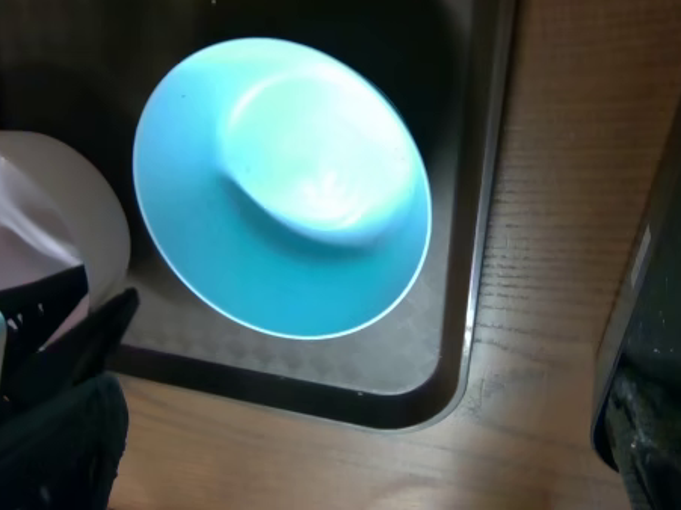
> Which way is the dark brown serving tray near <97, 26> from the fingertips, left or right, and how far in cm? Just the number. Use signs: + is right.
-11.9
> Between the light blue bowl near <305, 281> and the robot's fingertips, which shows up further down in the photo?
the robot's fingertips
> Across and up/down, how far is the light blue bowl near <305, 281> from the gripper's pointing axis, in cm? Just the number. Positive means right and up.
(-2.4, -4.3)
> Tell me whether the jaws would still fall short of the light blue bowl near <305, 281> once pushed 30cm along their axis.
no
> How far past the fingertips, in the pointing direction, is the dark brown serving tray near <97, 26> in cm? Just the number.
16.9
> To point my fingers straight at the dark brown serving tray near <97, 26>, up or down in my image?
up
